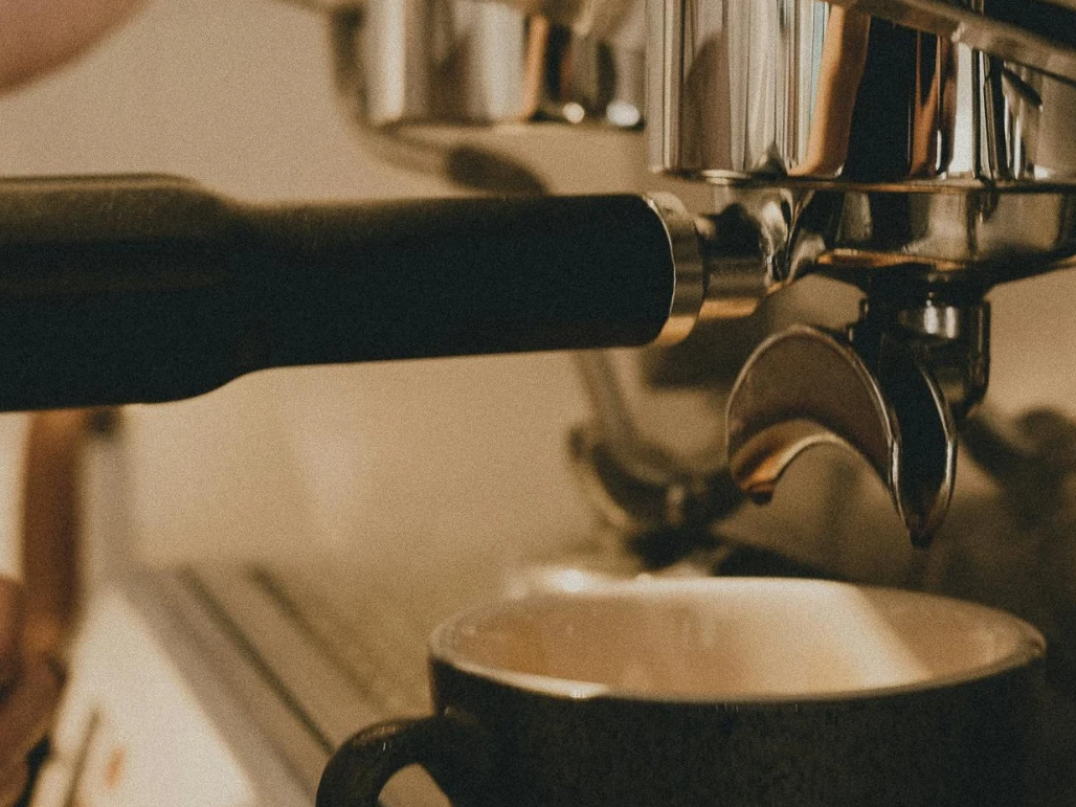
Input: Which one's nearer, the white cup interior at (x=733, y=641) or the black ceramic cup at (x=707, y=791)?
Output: the black ceramic cup
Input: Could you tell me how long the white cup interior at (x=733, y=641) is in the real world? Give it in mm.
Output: Roughly 107 millimeters.
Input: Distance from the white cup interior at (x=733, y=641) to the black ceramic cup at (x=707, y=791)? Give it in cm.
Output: It comes to 10.4 centimeters.
